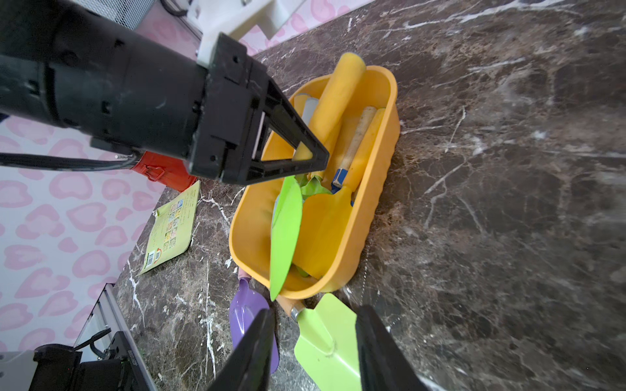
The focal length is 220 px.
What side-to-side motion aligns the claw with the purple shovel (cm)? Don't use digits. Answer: Eight centimetres to the left.
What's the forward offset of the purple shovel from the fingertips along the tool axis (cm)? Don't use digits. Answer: Twelve centimetres.
